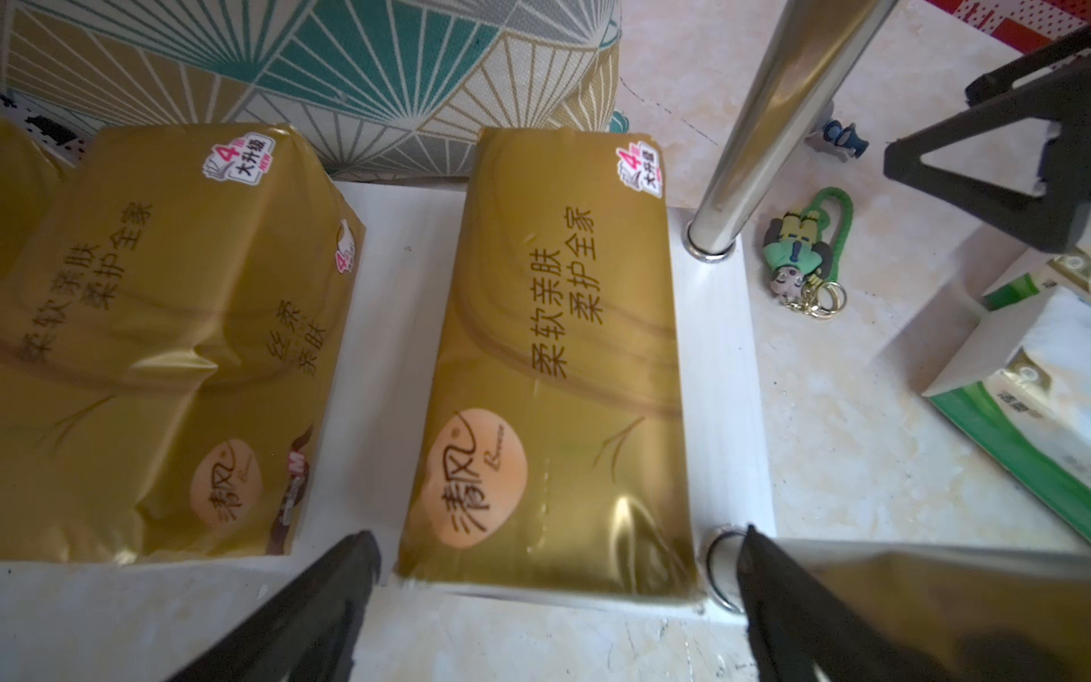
the cartoon keychain vs the gold tissue pack seen at 551,503 closest: The gold tissue pack.
estimated width of the gold tissue pack seen at 551,503: 7.5 centimeters.
the gold tissue pack seen at 551,503 real-world length: 14.2 centimeters.
